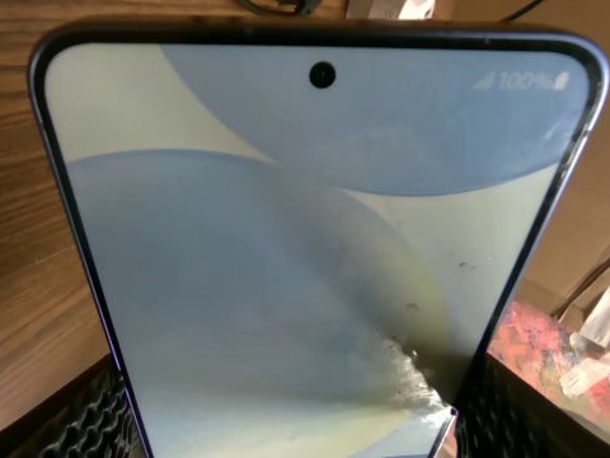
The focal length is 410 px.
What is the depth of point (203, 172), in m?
0.06
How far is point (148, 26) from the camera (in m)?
0.05
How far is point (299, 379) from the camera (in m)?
0.09
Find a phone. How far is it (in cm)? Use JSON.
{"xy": [311, 167], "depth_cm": 6.1}
